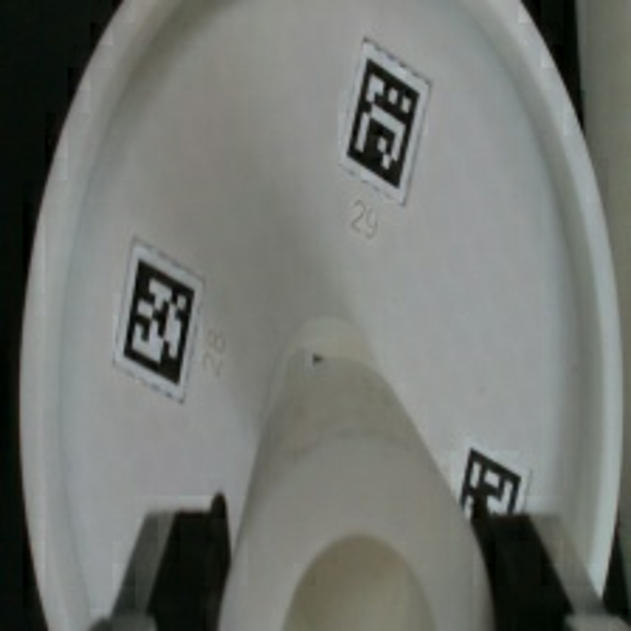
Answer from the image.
**Give me the range from the camera to point (412, 153).**
About 0.155 metres from the camera.

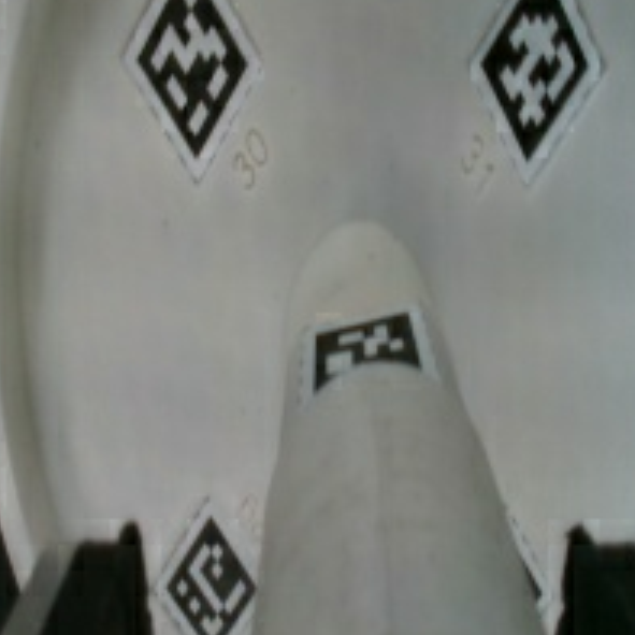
**Give me the range from the camera to point (169, 140).**
About 0.134 metres from the camera.

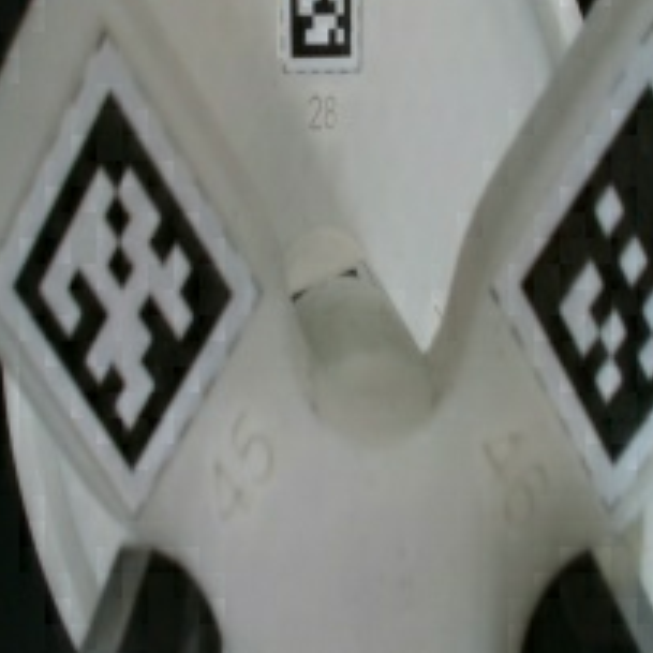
**Give me the range from the camera to point (53, 40).**
About 0.052 metres from the camera.

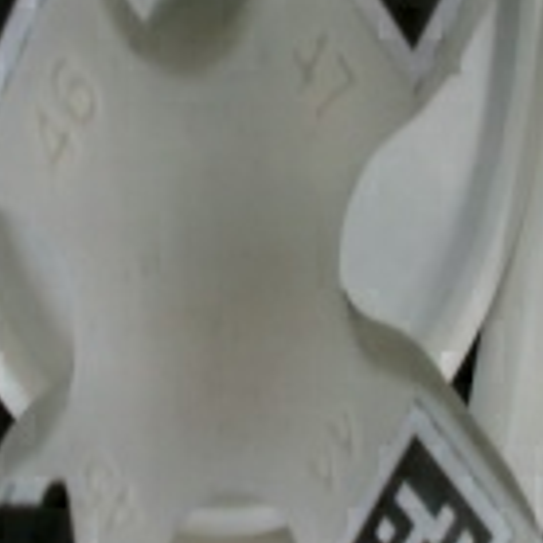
**Give me the range from the camera to point (498, 423).**
About 0.216 metres from the camera.

